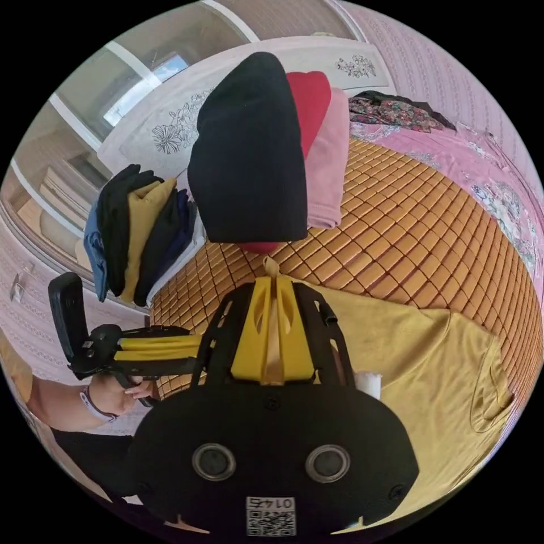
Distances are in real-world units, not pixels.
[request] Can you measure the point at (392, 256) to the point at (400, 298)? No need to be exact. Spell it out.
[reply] Six centimetres.
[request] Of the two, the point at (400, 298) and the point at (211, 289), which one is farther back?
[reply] The point at (211, 289).
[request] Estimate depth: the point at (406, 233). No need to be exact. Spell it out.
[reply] Eighteen centimetres.
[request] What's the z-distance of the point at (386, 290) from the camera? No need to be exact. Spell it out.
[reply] Seventeen centimetres.
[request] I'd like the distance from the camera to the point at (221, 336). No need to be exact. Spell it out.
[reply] Seven centimetres.
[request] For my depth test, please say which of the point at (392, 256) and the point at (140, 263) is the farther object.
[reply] The point at (140, 263).
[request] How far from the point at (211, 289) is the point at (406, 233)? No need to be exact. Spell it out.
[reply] Thirty-five centimetres.
